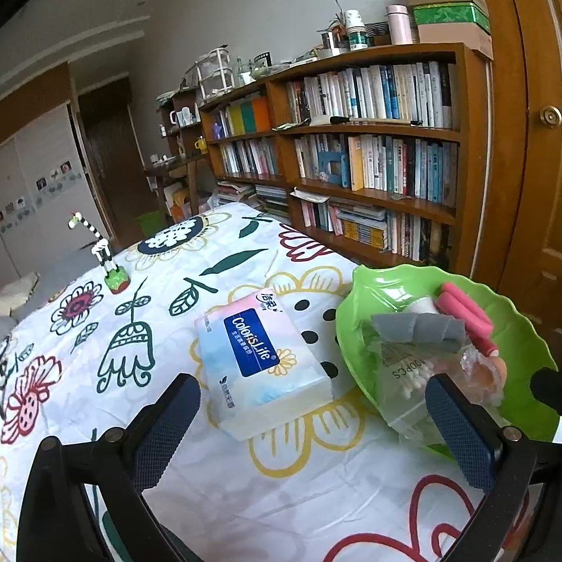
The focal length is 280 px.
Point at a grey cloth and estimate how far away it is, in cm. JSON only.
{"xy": [440, 330], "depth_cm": 20.1}
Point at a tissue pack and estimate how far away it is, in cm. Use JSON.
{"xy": [264, 375], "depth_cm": 19.7}
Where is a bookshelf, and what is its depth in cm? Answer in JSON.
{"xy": [463, 219], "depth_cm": 68.5}
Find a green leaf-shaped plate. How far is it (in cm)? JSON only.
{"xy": [391, 290], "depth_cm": 28.5}
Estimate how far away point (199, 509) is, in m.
0.156
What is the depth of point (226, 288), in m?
0.366
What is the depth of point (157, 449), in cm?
6.8
